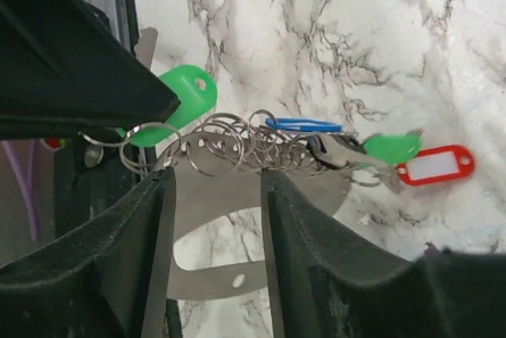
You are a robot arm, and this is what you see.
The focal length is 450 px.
If the small red plastic key tag at (449, 163) is to end up where the green oval plastic key tag at (193, 87) is now, must it go right or left in the camera view? left
A graduated filter darkens the photo progressively toward its top edge. Which of the small red plastic key tag at (449, 163) or the green oval plastic key tag at (193, 87) gets darkened more? the green oval plastic key tag
Does a band rising from the image's bottom edge touch the green oval plastic key tag at (193, 87) before it touches the small red plastic key tag at (449, 163)? no
If the arm must stay on the far side of the small red plastic key tag at (449, 163) from the green oval plastic key tag at (193, 87), which side of the small red plastic key tag at (449, 163) should it be on, left or right? right
With two side-by-side cameras at this spot, which would have the smaller pixel offset between views: the small red plastic key tag at (449, 163) or the green oval plastic key tag at (193, 87)? the small red plastic key tag
